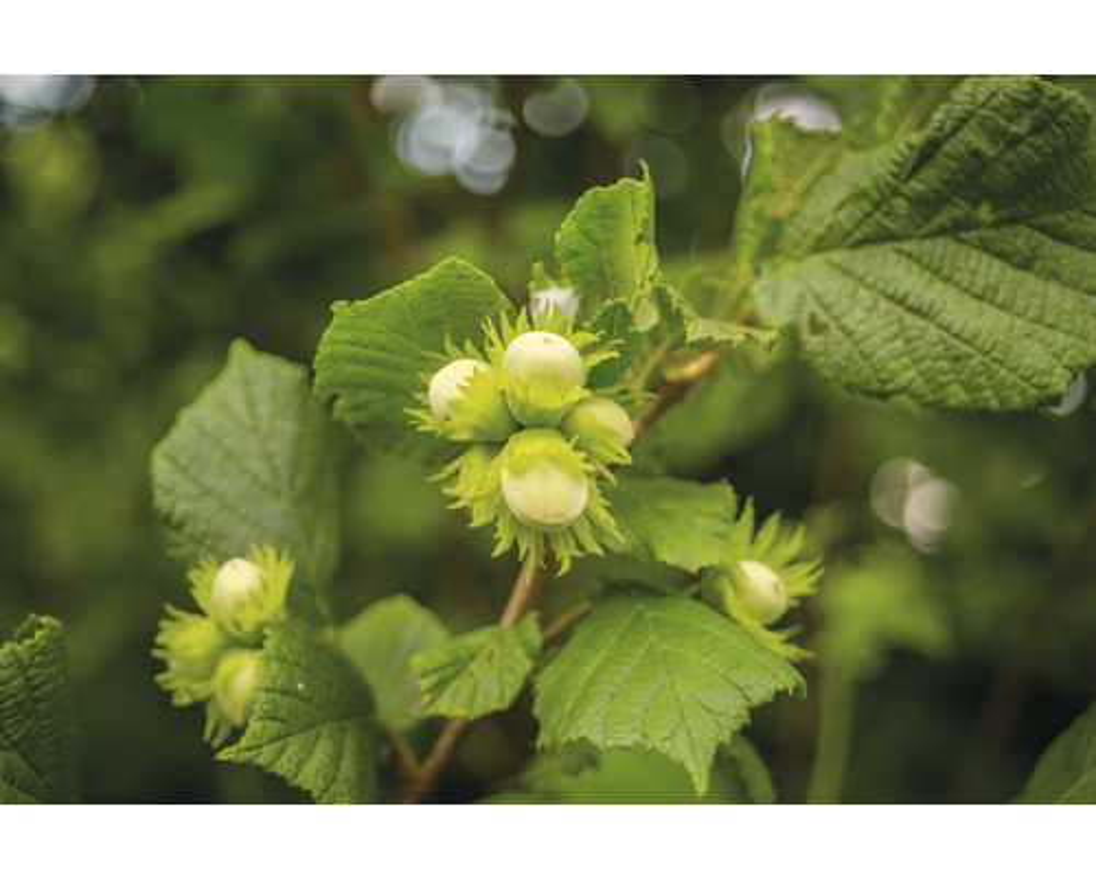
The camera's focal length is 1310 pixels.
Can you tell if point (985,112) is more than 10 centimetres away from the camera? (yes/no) yes
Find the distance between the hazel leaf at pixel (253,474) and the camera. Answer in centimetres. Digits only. 29.3
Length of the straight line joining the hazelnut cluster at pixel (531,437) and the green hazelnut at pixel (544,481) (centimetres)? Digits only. 0.9
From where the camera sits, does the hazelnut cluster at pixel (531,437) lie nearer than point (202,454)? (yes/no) yes
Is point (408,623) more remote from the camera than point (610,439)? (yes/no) yes
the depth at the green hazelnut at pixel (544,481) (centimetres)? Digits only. 21.6
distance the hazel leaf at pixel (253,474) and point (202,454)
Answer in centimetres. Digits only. 1.2
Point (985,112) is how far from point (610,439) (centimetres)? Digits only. 9.8
